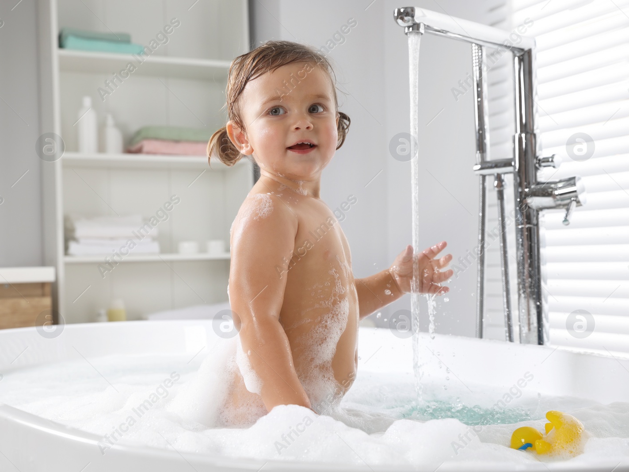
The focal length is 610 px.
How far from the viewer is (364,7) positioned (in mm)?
2437

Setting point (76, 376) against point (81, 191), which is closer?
point (76, 376)

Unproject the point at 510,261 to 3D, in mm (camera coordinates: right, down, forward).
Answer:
(587, 77, 1820)

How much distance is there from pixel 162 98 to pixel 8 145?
0.61 meters

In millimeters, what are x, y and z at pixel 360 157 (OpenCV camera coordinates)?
(183, -311, 2402)

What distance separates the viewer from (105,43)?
217cm

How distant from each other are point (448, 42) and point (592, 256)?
88 cm

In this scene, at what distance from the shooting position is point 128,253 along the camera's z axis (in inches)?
85.3

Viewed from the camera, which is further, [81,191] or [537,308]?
[81,191]

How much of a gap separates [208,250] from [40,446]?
181 centimetres

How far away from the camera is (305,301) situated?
2.96 ft

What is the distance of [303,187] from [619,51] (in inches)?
38.8

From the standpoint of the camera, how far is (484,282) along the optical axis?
1218 millimetres

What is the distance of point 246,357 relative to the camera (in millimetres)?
794

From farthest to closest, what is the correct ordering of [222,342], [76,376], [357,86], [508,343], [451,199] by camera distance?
[357,86]
[451,199]
[76,376]
[508,343]
[222,342]

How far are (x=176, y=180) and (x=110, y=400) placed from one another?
62.6 inches

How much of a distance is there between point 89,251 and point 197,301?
534 mm

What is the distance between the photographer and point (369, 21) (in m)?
2.44

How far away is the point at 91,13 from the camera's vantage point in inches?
92.3

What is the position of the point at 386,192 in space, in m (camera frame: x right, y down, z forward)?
(0.29, -0.17, 2.43)

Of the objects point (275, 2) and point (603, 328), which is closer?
point (603, 328)

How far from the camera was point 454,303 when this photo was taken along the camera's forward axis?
2.03 meters

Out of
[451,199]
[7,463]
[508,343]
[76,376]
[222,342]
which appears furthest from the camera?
[451,199]
